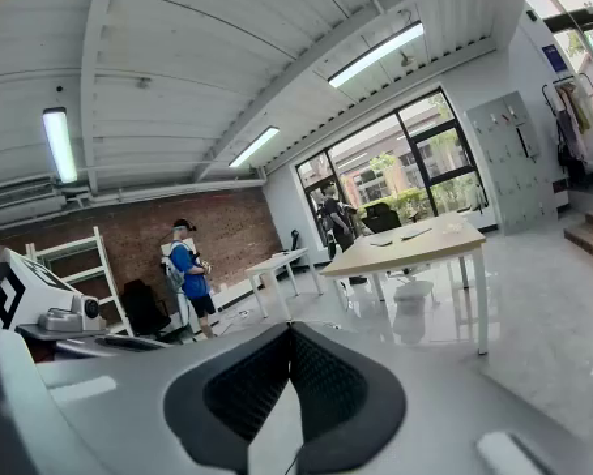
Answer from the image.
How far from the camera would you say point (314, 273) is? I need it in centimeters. 288.2
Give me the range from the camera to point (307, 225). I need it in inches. 181.1
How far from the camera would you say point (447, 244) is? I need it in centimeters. 87.8
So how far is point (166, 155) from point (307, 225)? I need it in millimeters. 3206
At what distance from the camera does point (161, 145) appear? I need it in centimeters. 230.6
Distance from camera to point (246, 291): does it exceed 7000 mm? no
